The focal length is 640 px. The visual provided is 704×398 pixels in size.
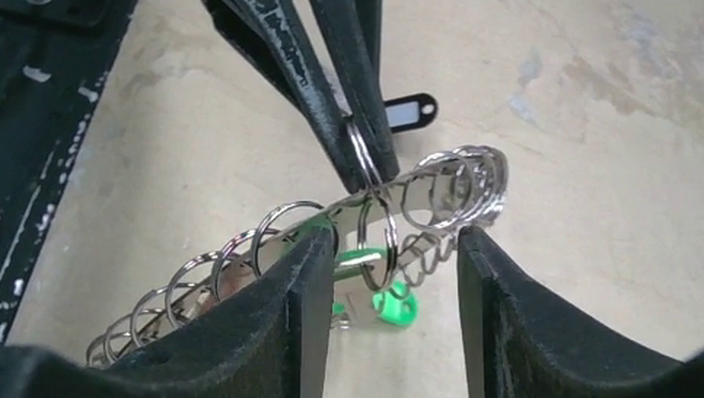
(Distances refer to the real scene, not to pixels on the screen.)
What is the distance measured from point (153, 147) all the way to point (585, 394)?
32.0cm

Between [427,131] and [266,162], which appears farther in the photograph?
[427,131]

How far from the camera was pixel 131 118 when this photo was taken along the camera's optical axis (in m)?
0.347

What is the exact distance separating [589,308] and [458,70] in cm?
17.3

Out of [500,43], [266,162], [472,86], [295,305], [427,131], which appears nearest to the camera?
[295,305]

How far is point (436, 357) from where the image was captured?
31.2 cm

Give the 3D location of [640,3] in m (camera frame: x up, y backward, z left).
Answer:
(0.160, -0.494, -0.236)

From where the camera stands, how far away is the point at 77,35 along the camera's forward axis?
14.28 inches

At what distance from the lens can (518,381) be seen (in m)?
0.073

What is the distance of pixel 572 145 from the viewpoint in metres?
0.400

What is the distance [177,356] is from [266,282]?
0.033 m

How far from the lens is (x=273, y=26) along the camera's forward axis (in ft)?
0.449

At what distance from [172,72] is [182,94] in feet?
0.053

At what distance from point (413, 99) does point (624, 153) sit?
15.5cm

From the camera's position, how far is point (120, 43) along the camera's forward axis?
36.9 cm

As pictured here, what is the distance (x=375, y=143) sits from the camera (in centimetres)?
14.5

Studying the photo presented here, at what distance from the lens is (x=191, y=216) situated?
0.326 m

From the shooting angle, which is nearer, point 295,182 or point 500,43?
point 295,182

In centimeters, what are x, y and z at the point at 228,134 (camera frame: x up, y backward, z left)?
(3.5, -35.4, 6.7)

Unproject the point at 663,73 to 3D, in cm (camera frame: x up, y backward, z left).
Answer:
(9.4, -45.6, -23.5)

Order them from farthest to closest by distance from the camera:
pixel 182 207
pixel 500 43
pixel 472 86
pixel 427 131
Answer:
pixel 500 43
pixel 472 86
pixel 427 131
pixel 182 207

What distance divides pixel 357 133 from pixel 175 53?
0.262m

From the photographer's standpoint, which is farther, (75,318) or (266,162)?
(266,162)
